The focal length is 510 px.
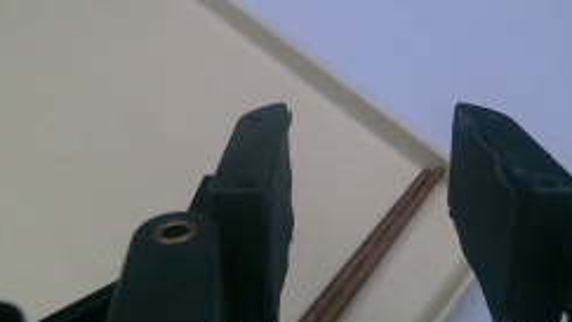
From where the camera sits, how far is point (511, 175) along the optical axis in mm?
72

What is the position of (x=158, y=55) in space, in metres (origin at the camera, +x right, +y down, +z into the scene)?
(-0.070, -0.059, 0.285)

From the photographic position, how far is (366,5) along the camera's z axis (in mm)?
332

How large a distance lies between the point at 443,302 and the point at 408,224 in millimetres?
39

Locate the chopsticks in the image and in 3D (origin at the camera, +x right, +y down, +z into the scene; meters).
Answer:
(358, 273), at (0.030, 0.046, 0.214)

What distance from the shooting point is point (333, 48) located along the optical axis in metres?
0.304

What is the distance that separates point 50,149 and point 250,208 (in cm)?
20.0

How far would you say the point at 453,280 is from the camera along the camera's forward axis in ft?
0.713

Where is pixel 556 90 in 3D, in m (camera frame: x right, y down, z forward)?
(0.168, -0.043, 0.302)

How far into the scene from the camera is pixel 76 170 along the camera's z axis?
239mm

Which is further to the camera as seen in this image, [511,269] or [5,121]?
[5,121]

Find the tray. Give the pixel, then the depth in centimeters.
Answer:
(5, 123), 25.0 centimeters

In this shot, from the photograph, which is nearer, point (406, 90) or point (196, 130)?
point (196, 130)

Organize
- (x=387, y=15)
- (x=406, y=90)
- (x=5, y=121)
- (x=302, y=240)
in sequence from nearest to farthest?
(x=302, y=240) < (x=5, y=121) < (x=406, y=90) < (x=387, y=15)

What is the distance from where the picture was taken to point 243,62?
0.287m

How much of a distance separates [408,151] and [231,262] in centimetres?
19.2

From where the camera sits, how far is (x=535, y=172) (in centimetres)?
7.2

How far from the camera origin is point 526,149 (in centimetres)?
7.8

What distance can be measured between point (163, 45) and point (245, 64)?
0.157 ft
